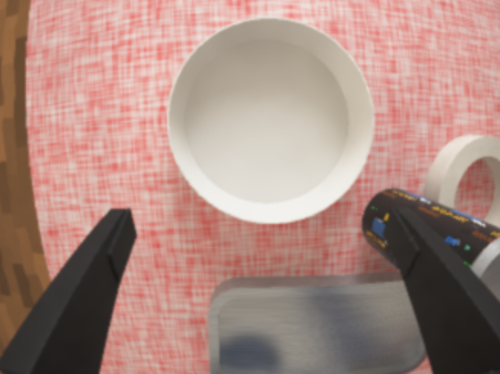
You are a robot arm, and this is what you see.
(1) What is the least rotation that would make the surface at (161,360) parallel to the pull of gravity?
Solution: 90 deg
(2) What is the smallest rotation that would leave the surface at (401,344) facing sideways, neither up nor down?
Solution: 90 deg
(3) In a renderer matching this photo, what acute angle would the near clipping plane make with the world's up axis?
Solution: 80 deg
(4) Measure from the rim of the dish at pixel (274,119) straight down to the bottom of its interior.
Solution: 3.2 centimetres
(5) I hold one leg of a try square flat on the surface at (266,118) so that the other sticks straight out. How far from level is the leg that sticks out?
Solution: 90 deg
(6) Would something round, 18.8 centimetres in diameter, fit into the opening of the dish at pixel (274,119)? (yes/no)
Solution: no
